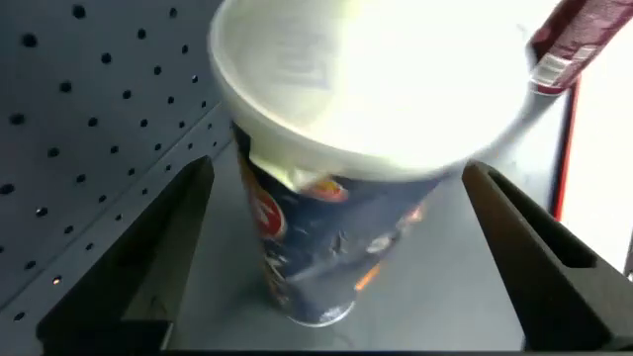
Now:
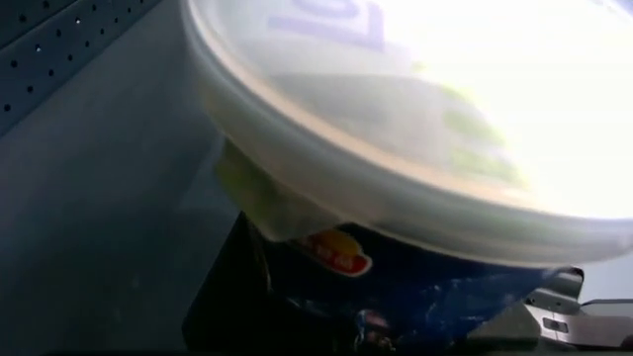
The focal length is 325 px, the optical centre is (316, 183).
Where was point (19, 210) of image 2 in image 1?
[220, 257]
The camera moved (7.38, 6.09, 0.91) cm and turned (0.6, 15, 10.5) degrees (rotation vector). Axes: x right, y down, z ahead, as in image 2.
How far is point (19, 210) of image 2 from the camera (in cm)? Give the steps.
Same point in image 1: (220, 257)
Lens distortion: small
With the camera's turn undone = (220, 257) rotated by (-0.6, -15, -10.5) degrees = (136, 296)
Disparity in x = 136 - 19 = 117 px
Pixels from centre = 136 - 316 = -180 px
Depth = (focal length × move right - pixels from centre × move ahead) / disparity = (325 × 7.38 - (-180) × 0.91) / 117 = (2398.5 - (-163.8)) / 117 = 2562.3 / 117 = 21.9 cm
